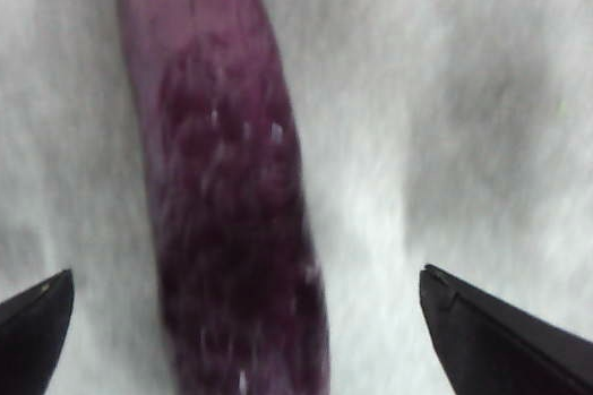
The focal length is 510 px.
From fingertips to the dark purple eggplant at 230,249, what's the distance? Measure in mm. 23 millimeters
